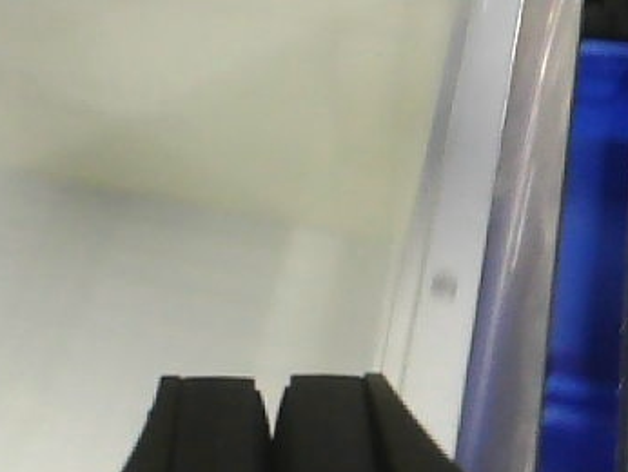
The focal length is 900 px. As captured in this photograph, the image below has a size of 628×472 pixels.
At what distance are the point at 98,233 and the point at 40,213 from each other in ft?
0.114

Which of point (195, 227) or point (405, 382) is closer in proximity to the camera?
point (405, 382)

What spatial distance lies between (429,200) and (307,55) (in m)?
0.121

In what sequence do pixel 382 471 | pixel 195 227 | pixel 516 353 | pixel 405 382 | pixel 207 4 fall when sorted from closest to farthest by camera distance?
1. pixel 382 471
2. pixel 405 382
3. pixel 207 4
4. pixel 516 353
5. pixel 195 227

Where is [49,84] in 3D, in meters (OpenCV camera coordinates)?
(-0.120, -0.069, 0.401)

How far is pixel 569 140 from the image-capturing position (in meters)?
0.425

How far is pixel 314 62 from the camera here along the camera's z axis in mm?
340

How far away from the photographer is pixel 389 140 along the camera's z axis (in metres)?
0.366

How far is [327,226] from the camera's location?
0.433 m

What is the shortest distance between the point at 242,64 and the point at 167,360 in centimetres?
14.3

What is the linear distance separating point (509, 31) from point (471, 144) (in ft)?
0.130

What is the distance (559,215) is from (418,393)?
0.230m

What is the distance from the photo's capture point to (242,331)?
1.357ft

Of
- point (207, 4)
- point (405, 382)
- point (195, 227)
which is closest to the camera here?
point (405, 382)

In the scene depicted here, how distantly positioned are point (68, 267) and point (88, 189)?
0.150ft

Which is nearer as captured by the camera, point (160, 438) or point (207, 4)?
point (160, 438)

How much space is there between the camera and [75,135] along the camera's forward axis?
0.430 meters

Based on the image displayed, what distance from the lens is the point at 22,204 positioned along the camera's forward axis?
0.458 m

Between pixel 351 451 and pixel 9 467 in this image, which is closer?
pixel 351 451

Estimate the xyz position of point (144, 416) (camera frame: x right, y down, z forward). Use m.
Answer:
(-0.075, 0.080, 0.396)

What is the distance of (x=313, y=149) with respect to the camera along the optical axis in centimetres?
38.8

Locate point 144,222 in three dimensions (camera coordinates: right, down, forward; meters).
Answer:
(-0.085, -0.007, 0.448)

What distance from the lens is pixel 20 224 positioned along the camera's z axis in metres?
0.452
